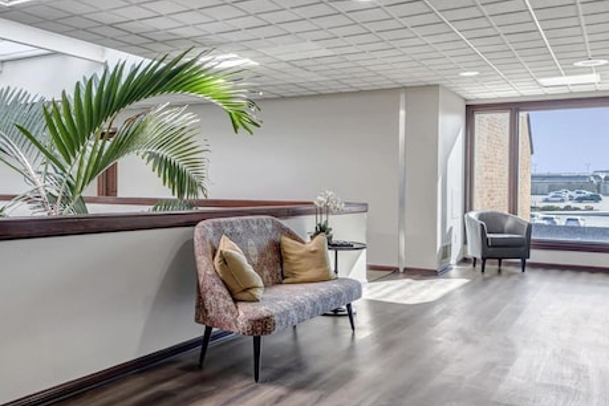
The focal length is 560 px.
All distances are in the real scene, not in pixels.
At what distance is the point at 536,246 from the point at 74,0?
6704 millimetres

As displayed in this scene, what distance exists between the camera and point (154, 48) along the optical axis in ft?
17.3

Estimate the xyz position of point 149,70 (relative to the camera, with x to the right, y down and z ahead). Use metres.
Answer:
(-0.73, -0.62, 2.59)

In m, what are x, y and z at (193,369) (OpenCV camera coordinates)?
(-0.65, 0.97, 3.25)

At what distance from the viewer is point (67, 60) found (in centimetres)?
748

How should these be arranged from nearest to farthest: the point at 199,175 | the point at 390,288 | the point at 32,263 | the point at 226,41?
the point at 32,263, the point at 199,175, the point at 226,41, the point at 390,288

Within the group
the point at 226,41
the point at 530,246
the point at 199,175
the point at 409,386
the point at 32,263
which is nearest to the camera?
the point at 32,263

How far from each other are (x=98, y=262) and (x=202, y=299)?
0.64 metres

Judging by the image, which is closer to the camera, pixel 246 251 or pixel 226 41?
pixel 246 251

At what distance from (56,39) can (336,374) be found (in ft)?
16.5

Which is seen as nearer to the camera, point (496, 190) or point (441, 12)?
point (441, 12)

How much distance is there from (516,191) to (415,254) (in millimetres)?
2016

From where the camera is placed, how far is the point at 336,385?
306 cm

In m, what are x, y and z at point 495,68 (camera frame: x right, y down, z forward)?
(2.04, -1.45, 6.05)

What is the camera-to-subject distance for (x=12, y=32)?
5.65 meters

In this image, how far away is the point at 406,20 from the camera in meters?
4.39

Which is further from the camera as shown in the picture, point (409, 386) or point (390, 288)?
point (390, 288)

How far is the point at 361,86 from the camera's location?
7.18 metres

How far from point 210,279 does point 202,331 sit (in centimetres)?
72

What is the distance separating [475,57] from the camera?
5560mm

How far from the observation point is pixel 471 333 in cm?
420

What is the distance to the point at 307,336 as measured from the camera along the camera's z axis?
4.03 metres

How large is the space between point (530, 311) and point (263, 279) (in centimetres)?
265
